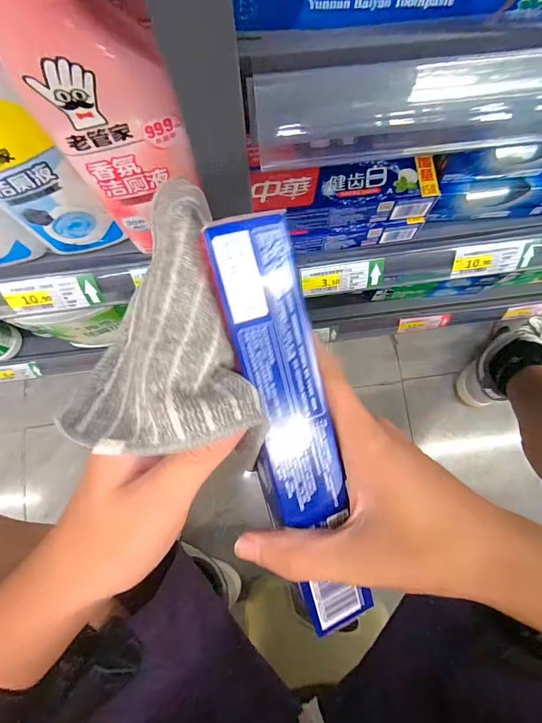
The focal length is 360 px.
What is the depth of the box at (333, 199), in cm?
34.7
